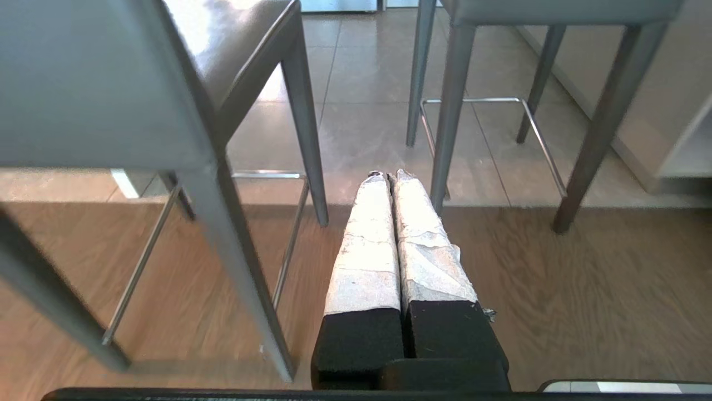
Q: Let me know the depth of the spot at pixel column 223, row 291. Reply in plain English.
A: In this image, the depth of the spot at pixel column 223, row 291 is roughly 87.8 cm.
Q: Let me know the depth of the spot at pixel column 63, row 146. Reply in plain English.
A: In this image, the depth of the spot at pixel column 63, row 146 is roughly 33.0 cm.
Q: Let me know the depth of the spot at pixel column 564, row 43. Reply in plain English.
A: In this image, the depth of the spot at pixel column 564, row 43 is roughly 145.7 cm.
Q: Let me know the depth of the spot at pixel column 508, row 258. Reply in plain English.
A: In this image, the depth of the spot at pixel column 508, row 258 is roughly 93.3 cm.
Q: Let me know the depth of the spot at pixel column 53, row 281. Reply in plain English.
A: In this image, the depth of the spot at pixel column 53, row 281 is roughly 55.3 cm.
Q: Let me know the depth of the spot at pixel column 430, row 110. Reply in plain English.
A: In this image, the depth of the spot at pixel column 430, row 110 is roughly 145.1 cm.
